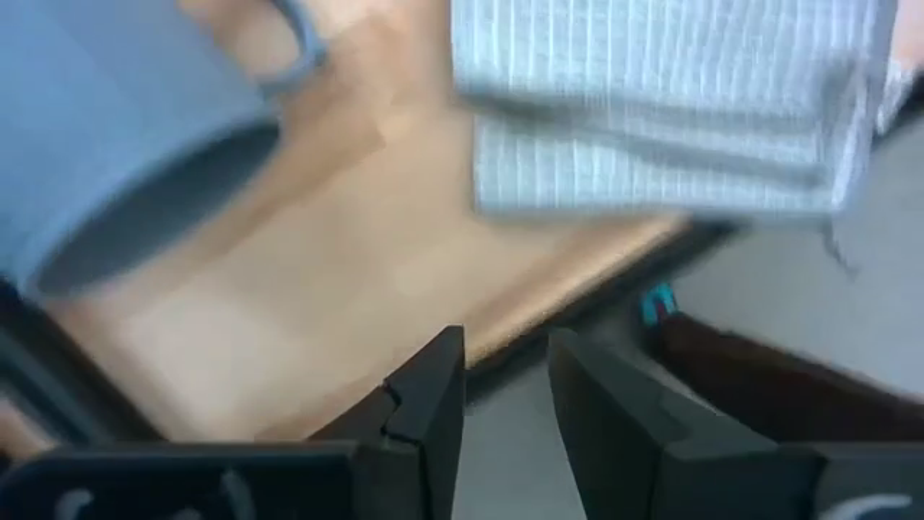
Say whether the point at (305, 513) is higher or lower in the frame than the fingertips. Lower
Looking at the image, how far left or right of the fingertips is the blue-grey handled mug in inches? Left: 3.4 inches
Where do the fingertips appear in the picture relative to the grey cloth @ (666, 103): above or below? Below
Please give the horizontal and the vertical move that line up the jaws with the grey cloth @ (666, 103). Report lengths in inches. Right: 2.6 inches, up: 2.1 inches
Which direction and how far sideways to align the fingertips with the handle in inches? Left: 3.1 inches
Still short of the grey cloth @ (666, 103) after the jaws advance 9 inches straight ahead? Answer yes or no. No
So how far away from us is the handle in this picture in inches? 6.9 inches
